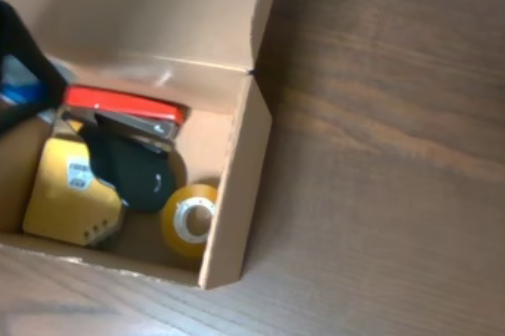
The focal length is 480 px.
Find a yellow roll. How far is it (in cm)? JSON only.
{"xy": [197, 196], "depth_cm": 36.7}
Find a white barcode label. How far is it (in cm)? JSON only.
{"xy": [78, 165], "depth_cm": 38.4}
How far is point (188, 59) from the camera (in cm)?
29.6
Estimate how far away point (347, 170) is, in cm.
37.6
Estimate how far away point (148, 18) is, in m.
0.305
